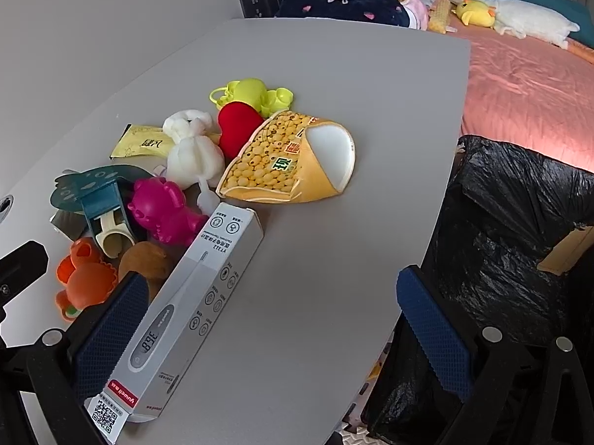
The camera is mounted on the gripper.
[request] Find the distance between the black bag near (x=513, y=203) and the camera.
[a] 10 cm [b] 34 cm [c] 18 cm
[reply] b
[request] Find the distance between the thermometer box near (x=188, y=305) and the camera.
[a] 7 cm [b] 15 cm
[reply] b
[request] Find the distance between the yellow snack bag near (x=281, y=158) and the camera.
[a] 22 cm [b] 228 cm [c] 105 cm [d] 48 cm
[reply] a
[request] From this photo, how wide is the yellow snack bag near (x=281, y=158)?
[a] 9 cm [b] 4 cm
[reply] a
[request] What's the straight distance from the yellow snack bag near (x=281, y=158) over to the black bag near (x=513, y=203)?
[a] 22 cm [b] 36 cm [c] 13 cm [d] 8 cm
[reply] b
